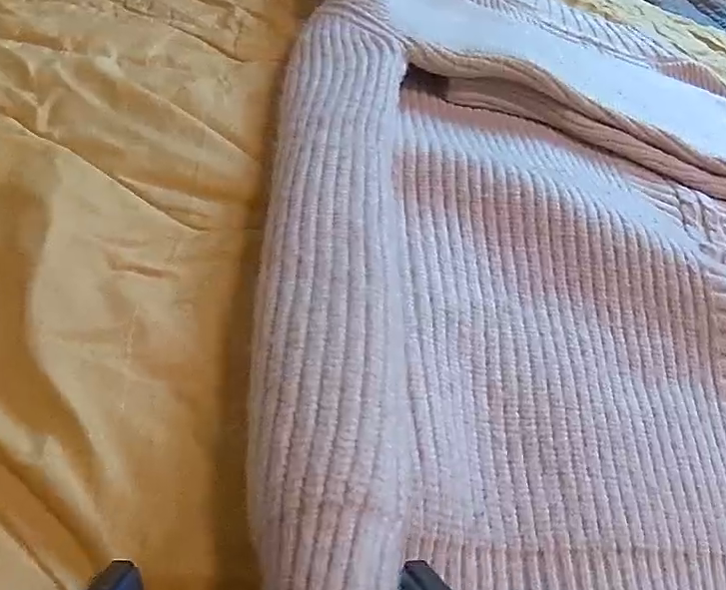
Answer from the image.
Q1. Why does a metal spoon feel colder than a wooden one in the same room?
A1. Metal conducts heat away from your hand faster than wood does.

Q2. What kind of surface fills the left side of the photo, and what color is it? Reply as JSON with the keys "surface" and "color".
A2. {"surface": "wrinkled fabric", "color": "golden yellow"}

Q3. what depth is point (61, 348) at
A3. Looks like 18.8cm.

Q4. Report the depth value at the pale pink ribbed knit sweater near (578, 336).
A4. Roughly 23.7cm from the viewpoint.

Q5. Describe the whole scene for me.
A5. A pale pink garment with a ribbed knit lies on wrinkled golden-yellow cloth, with one sleeve running down its left side. Light falls across parts of the knit, making them look almost white. Two dark tips, probably the gripper's fingers, show at the bottom edge.

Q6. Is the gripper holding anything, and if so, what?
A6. Nothing that can be seen

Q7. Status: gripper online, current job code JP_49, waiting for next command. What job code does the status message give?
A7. JP_49

